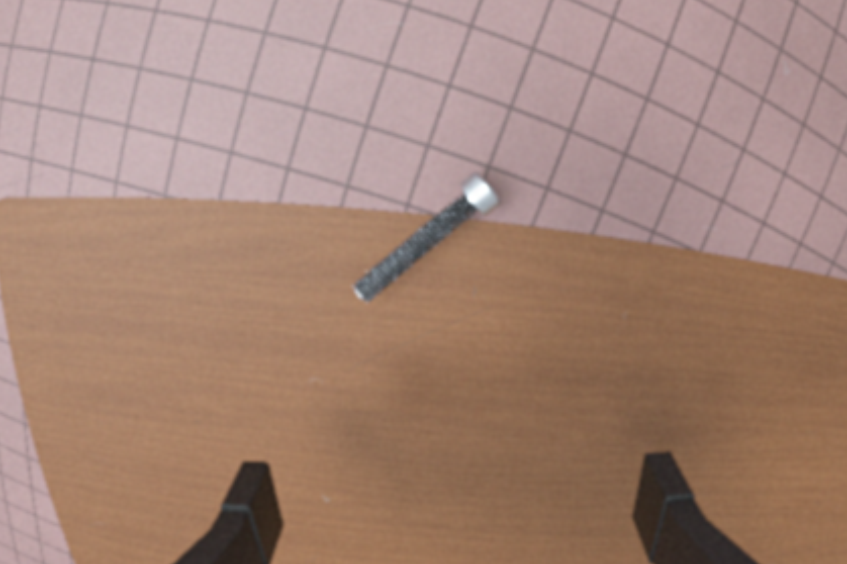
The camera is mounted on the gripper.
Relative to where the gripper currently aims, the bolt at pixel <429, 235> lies 1 centimetre left and 6 centimetres up.
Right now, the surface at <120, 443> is 15 centimetres from the gripper tips.
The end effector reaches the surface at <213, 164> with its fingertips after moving 8 centimetres left, 8 centimetres up and 5 centimetres forward.
